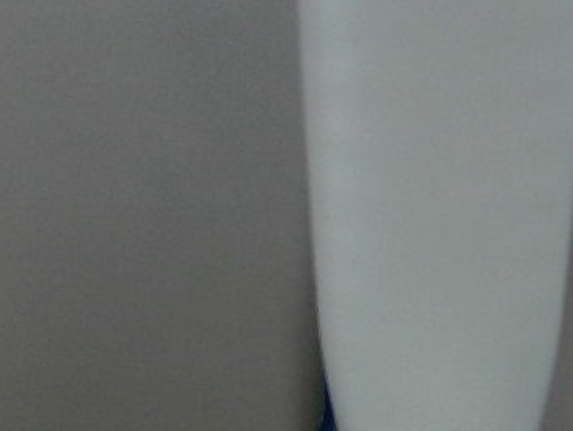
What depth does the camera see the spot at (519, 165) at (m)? 0.122
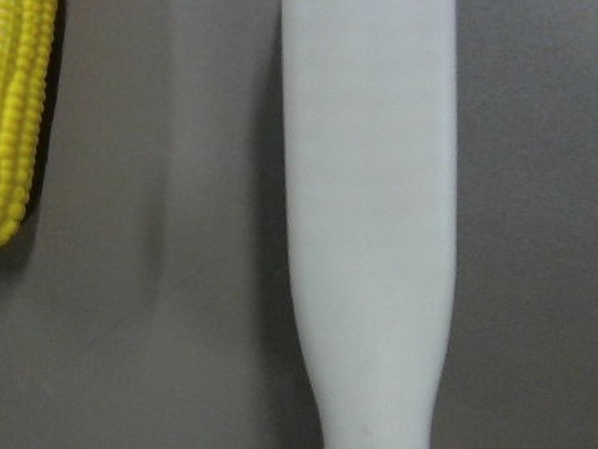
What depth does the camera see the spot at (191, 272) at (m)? 0.229
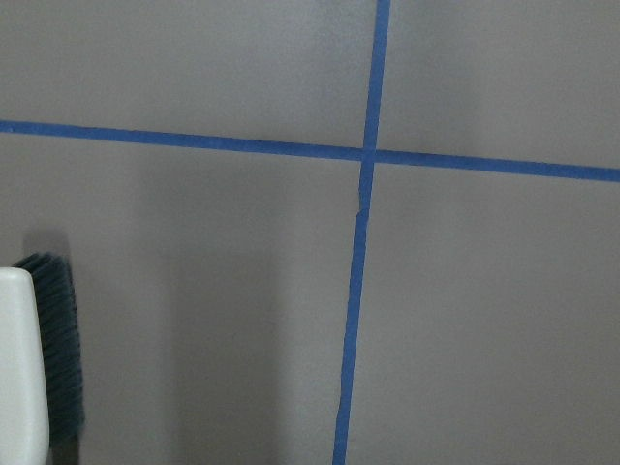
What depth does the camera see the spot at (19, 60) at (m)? 0.355
